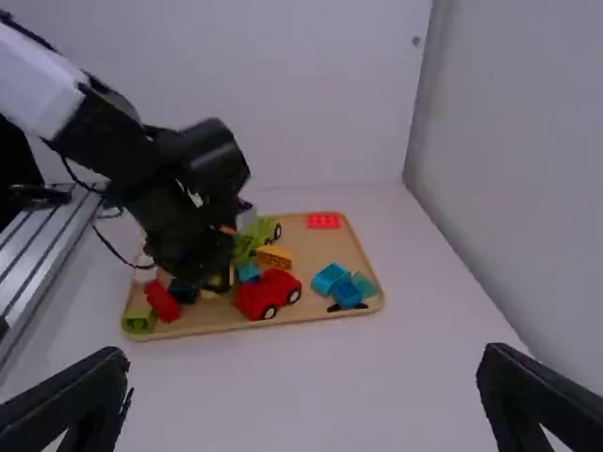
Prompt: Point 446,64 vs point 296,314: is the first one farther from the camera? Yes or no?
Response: Yes.

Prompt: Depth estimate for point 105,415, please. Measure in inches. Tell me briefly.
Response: 3.3 inches.

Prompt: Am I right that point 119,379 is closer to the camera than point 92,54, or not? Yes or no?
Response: Yes.

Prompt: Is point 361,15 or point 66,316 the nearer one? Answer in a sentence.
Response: Point 66,316 is in front.

